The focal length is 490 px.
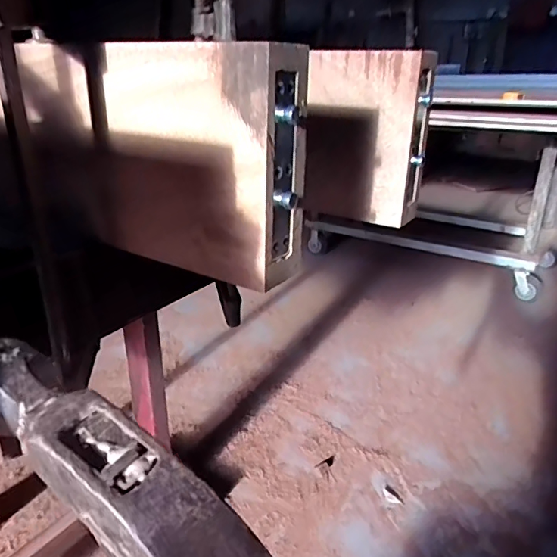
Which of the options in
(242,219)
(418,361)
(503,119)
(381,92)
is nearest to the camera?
(242,219)

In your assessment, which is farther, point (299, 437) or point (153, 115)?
point (299, 437)

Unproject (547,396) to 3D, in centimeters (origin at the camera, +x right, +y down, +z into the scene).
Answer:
(80.7, 35.3, 148.3)

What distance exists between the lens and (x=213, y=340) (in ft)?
5.638

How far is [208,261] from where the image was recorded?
0.367 m

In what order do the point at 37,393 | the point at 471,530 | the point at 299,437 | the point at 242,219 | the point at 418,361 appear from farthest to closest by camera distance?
the point at 418,361, the point at 299,437, the point at 471,530, the point at 242,219, the point at 37,393

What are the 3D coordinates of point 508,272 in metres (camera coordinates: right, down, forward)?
(0.916, -0.023, 1.965)

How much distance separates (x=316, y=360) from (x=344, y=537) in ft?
2.120

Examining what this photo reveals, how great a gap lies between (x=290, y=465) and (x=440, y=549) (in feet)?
1.238

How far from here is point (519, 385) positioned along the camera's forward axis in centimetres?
147.6

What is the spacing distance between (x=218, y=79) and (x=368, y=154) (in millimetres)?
209

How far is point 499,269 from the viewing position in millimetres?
1990

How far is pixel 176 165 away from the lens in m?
0.351

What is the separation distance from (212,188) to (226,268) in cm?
5.8

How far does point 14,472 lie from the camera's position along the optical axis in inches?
46.85

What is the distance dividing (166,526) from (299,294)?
1.822m

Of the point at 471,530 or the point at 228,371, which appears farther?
the point at 228,371

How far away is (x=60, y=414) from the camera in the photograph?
0.478 ft

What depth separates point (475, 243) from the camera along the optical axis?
85.37 inches

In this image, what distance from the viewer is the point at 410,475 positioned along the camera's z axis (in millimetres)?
1201

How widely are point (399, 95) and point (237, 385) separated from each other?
3.941 feet

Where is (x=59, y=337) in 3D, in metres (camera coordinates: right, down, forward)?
(-0.171, 0.046, 0.386)

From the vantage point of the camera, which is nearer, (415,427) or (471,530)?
(471,530)
